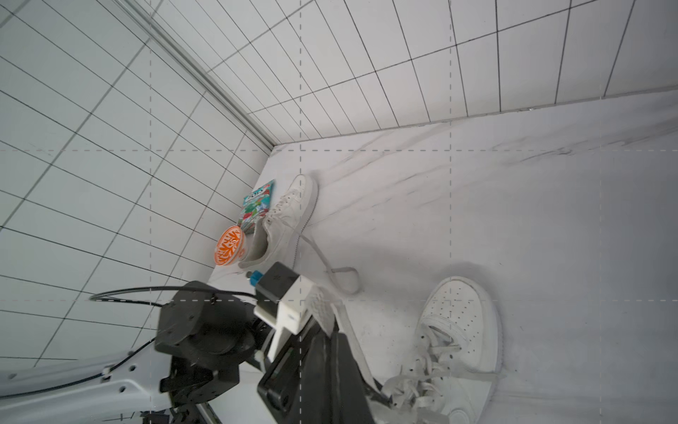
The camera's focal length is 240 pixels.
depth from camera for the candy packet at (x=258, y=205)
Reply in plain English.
That's 73.2 centimetres.

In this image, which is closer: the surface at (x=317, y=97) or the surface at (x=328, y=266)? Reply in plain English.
Looks like the surface at (x=328, y=266).

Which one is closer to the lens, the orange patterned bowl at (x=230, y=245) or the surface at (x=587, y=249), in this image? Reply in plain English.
The surface at (x=587, y=249) is nearer.

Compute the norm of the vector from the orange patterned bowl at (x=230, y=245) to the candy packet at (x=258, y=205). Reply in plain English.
approx 13.8 centimetres

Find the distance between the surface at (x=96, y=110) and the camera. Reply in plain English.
It's 57.3 centimetres away.

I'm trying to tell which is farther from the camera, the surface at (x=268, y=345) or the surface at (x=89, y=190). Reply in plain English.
The surface at (x=89, y=190) is deeper.

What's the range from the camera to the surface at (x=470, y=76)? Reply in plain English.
That's 43.4 centimetres.

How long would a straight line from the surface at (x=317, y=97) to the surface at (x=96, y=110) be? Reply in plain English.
About 54.1 centimetres.

